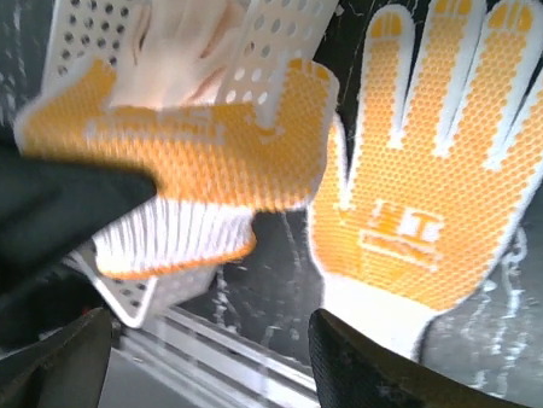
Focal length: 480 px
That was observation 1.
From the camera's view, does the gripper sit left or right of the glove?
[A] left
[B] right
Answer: [A] left
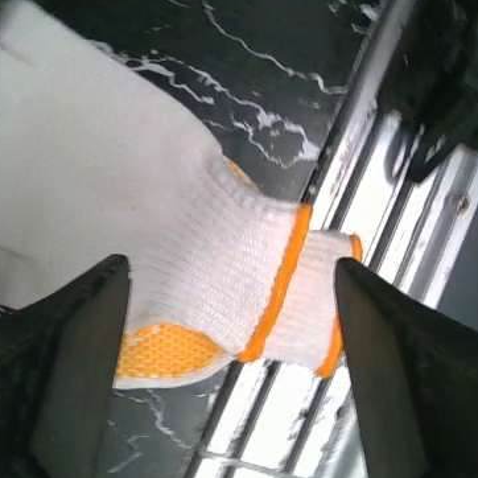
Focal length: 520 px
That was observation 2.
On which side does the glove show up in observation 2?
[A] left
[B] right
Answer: [A] left
